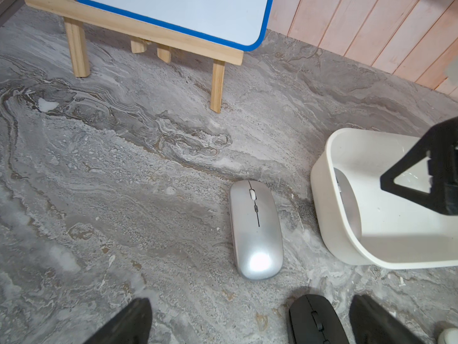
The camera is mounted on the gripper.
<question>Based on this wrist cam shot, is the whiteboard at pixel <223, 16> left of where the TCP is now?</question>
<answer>yes</answer>
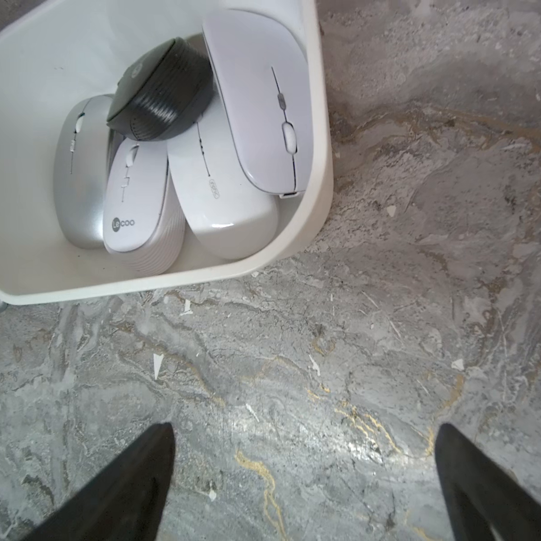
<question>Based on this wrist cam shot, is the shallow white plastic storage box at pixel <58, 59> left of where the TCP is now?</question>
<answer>yes</answer>
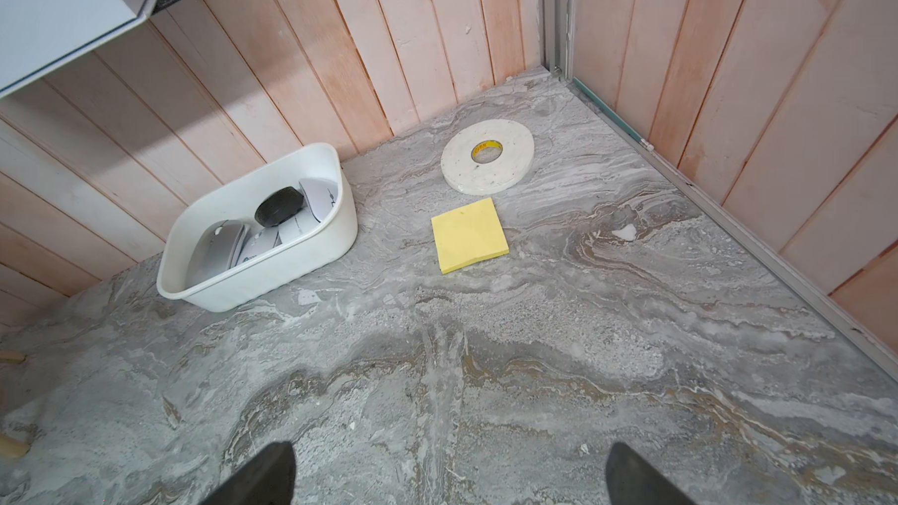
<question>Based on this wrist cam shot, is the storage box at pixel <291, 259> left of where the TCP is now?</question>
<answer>yes</answer>
